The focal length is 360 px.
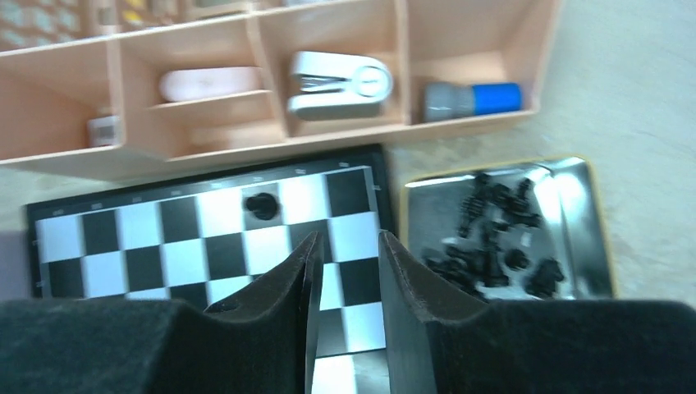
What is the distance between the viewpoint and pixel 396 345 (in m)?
0.089

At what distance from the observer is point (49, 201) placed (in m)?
0.269

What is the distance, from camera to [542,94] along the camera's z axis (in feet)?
0.864

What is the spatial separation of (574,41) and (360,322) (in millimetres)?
260

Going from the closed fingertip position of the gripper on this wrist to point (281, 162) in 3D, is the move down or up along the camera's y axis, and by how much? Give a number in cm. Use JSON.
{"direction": "up", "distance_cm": 4.4}

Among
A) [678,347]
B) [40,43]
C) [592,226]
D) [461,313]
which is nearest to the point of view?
[678,347]

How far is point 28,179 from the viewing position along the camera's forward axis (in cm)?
28.9

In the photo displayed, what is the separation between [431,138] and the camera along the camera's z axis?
0.853 feet

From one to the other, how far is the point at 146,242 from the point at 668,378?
294mm

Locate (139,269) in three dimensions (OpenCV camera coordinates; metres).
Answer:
(-0.159, 0.049, 0.261)

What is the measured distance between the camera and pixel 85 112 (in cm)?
27.1

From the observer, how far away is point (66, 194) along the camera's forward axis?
28.5cm

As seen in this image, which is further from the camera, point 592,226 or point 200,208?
point 200,208

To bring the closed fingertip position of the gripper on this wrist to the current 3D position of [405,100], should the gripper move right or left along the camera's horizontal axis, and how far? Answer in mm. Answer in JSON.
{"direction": "right", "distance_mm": 33}

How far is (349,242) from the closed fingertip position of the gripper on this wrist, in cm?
10.2

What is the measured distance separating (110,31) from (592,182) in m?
0.363

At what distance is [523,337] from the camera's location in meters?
0.032

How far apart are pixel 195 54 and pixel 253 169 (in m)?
0.082

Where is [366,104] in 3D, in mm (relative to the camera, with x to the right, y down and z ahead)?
(7, -61, 220)

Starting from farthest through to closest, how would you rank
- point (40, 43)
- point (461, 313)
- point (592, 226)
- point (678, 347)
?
point (40, 43), point (592, 226), point (461, 313), point (678, 347)

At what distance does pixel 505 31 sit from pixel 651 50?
120 mm

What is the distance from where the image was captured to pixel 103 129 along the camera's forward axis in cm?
26.8

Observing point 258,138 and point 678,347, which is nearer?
point 678,347

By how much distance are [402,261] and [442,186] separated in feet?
0.546

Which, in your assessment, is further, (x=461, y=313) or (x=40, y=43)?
(x=40, y=43)

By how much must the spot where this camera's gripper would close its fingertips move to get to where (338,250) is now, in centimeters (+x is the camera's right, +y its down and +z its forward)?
(-1.0, 1.8, 10.2)

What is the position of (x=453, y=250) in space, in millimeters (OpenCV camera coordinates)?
(71, 34, 256)
